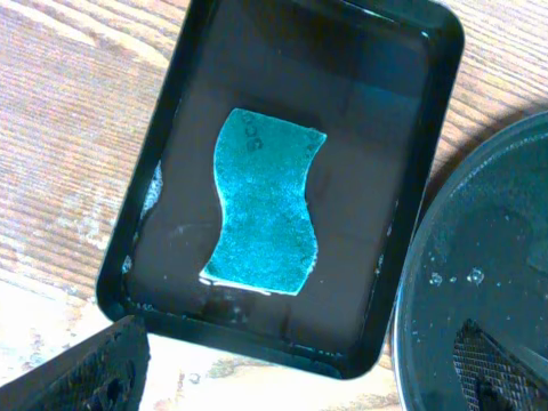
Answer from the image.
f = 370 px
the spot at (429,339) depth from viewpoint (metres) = 0.279
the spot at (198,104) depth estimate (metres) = 0.275
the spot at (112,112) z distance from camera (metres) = 0.274
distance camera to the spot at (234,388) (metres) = 0.273
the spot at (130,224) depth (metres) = 0.253
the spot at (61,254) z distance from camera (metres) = 0.267
